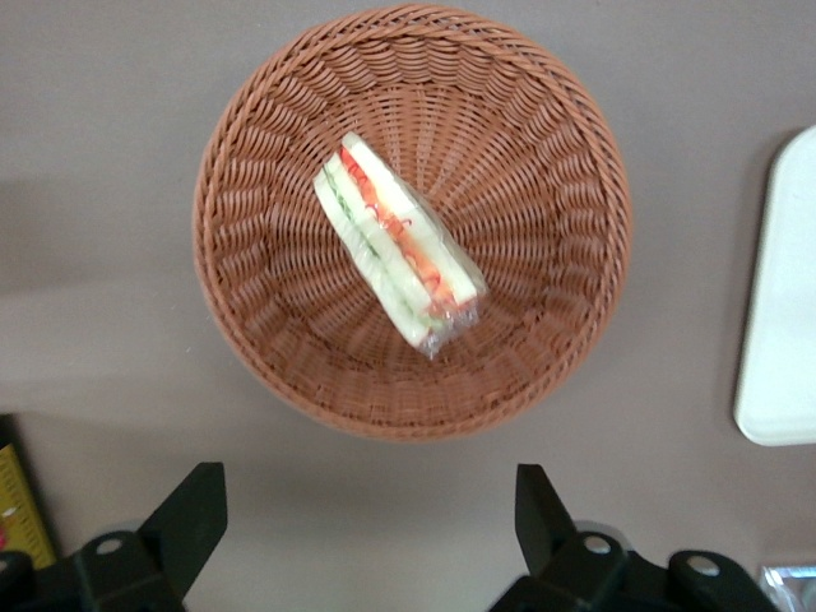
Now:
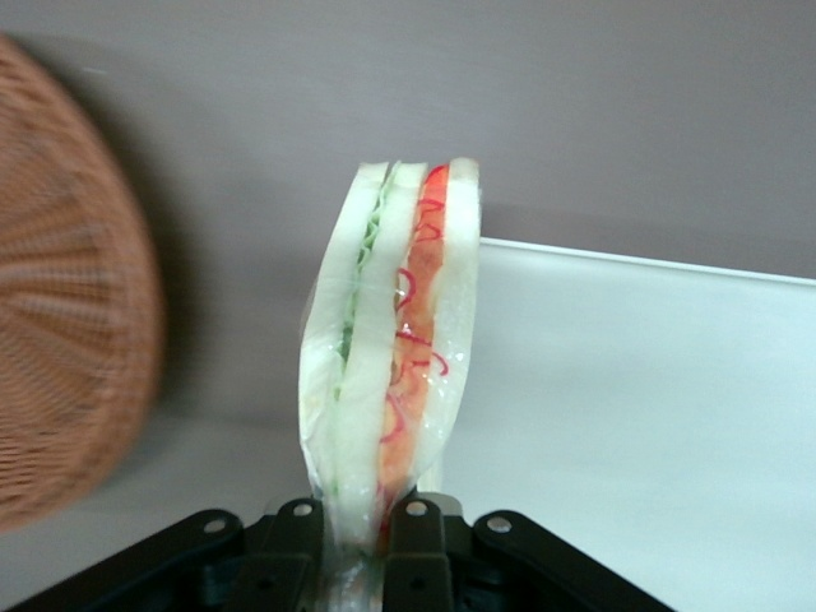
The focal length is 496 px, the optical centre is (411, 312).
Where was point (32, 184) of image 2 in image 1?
[484, 151]
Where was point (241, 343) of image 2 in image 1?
[633, 250]
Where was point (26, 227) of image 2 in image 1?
[477, 188]
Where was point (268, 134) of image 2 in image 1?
[658, 73]
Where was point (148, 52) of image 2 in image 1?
[561, 25]
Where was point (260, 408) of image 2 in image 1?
[647, 300]
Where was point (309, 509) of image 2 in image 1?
on the gripper
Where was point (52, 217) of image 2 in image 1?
[500, 175]
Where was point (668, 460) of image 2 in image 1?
out of view
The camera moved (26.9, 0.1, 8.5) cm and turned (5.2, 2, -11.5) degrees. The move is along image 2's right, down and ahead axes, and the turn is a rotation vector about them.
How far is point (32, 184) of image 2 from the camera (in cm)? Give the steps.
In image 1: (484, 151)
Lens distortion: small
Without the rotation = (484, 151) rotated by (-5.2, -2, 11.5) degrees = (490, 215)
Parallax in x = 490 - 32 = 458 px
Pixels from centre = 490 - 411 = 79 px
Depth = (focal length * move right - pixels from centre * move ahead) / parallax = (496 * 26.9 - 79 * 8.5) / 458 = (13342.4 - 671.5) / 458 = 12670.9 / 458 = 27.7 cm
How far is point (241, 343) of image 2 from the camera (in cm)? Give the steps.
In image 1: (633, 250)
Lens distortion: small
Without the rotation = (633, 250) rotated by (-5.2, -2, 11.5) degrees = (615, 338)
Parallax in x = 615 - 241 = 374 px
Pixels from centre = 615 - 411 = 204 px
Depth = (focal length * move right - pixels from centre * move ahead) / parallax = (496 * 26.9 - 204 * 8.5) / 374 = (13342.4 - 1734) / 374 = 11608.4 / 374 = 31.0 cm
